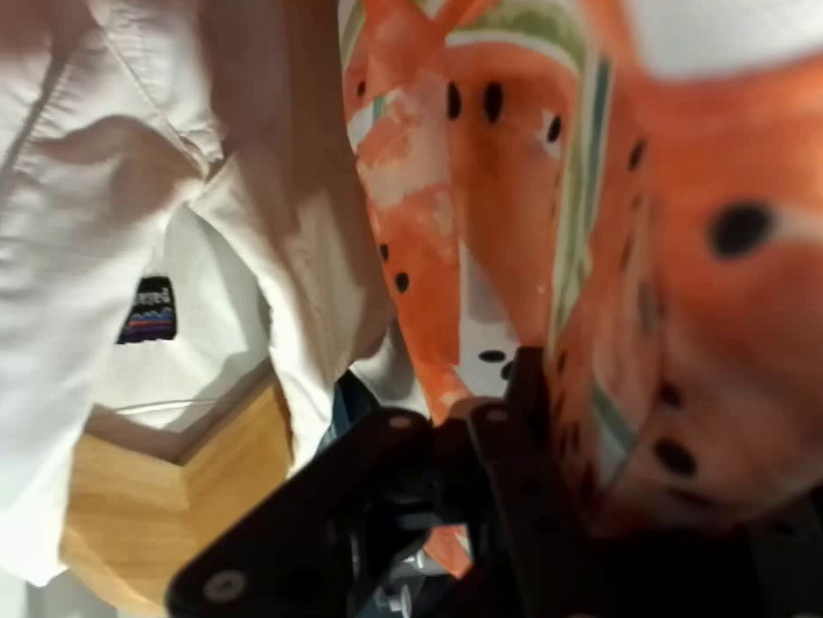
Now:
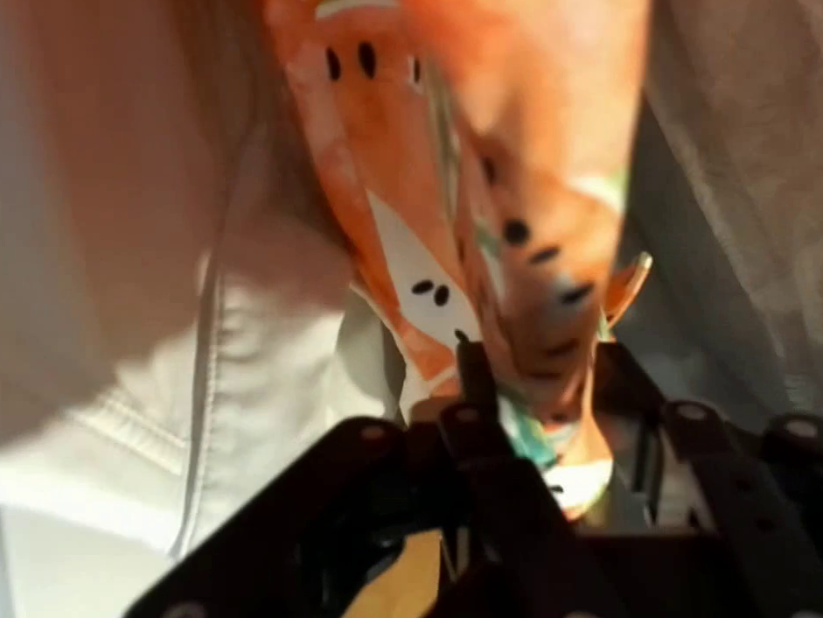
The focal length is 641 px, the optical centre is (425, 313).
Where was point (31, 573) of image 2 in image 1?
out of view
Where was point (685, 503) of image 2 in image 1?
on the gripper
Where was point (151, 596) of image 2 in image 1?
on the gripper
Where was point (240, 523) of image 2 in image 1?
on the gripper
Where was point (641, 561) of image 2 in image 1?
on the gripper
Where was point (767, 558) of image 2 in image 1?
on the gripper
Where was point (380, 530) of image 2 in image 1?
on the gripper
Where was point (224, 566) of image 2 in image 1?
on the gripper
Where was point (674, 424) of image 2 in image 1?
on the gripper
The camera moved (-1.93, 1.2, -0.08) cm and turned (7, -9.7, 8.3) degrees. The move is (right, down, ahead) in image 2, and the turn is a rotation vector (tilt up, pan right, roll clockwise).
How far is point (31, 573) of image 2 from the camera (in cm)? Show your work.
Same point in image 1: out of view, so can't triangulate
Estimated depth ≈ 17.2 cm
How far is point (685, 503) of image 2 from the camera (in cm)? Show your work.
Same point in image 1: it moves with the camera, so can't triangulate
Estimated depth ≈ 10.4 cm
